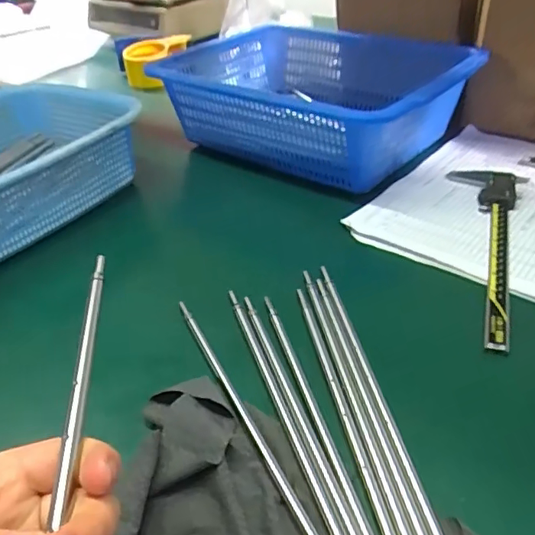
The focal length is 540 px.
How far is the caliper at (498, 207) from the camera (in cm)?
49.0
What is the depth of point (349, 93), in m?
0.629
